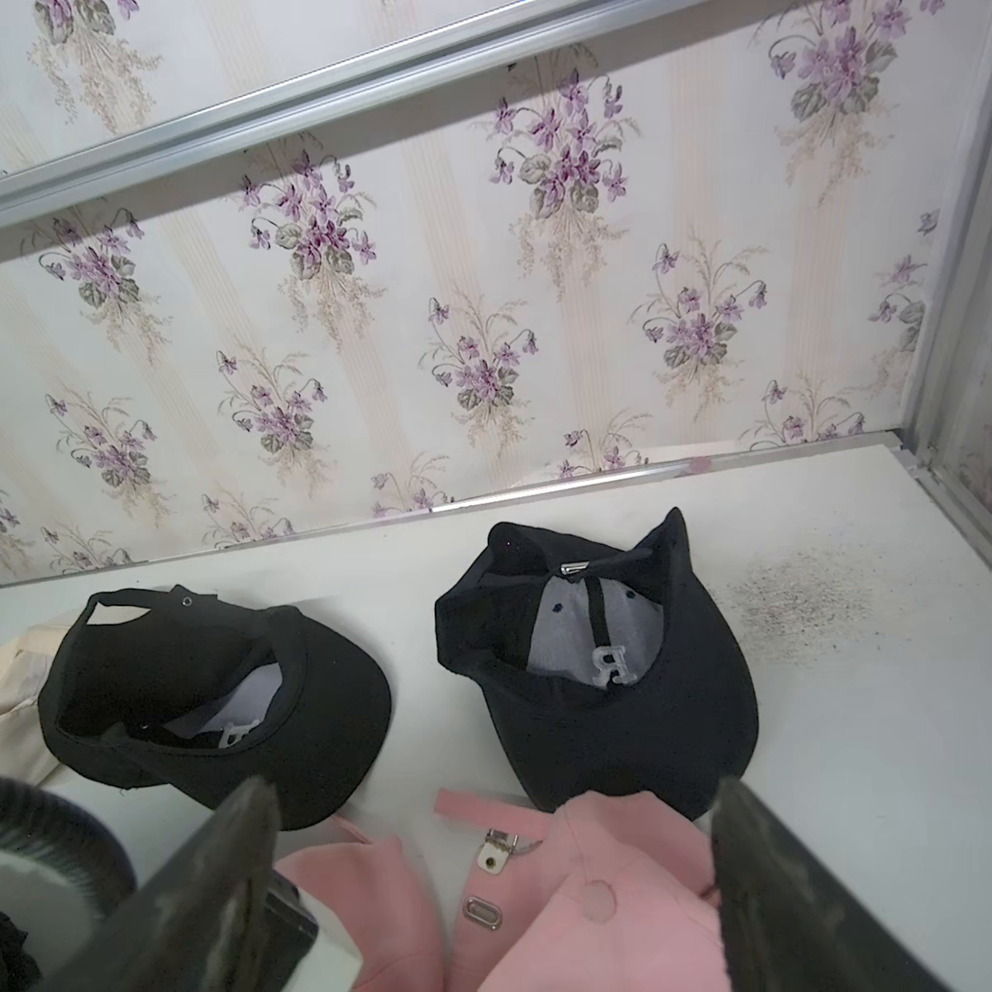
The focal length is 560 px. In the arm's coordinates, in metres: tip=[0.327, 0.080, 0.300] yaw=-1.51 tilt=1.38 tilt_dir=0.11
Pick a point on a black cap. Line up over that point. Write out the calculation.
Black cap: pixel (655, 725)
Spot straight below the gripper: below the picture
Gap right in the picture ≈ 0.052 m
Gap up in the picture ≈ 0.160 m
Picture right, in the arm's axes = (cos(yaw), sin(yaw)) = (cos(-1.51), sin(-1.51)) = (0.061, -0.998)
Picture up, in the arm's axes = (-sin(yaw), cos(yaw)) = (0.998, 0.061)
Move = gap right * picture right + gap up * picture up = 0.052 * (0.061, -0.998) + 0.160 * (0.998, 0.061) = (0.163, -0.042) m
Target = tip + move = (0.327, 0.080) + (0.163, -0.042) = (0.490, 0.038) m
Length of the move = sqrt(0.163^2 + (-0.042)^2) = 0.168 m
Lined up already (within 0.02 m)? 0.168 >= 0.02, so no
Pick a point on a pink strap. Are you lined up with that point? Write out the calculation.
Pink strap: pixel (479, 811)
Spot straight below the gripper: below the picture
Gap right in the picture ≈ -0.074 m
Gap up in the picture ≈ 0.133 m
Picture right, in the arm's axes = (cos(yaw), sin(yaw)) = (cos(-1.51), sin(-1.51)) = (0.061, -0.998)
Picture up, in the arm's axes = (-sin(yaw), cos(yaw)) = (0.998, 0.061)
Move = gap right * picture right + gap up * picture up = -0.074 * (0.061, -0.998) + 0.133 * (0.998, 0.061) = (0.128, 0.082) m
Target = tip + move = (0.327, 0.080) + (0.128, 0.082) = (0.455, 0.162) m
Length of the move = sqrt(0.128^2 + 0.082^2) = 0.152 m
Lined up (within 0.02 m)? 0.152 >= 0.02, so no
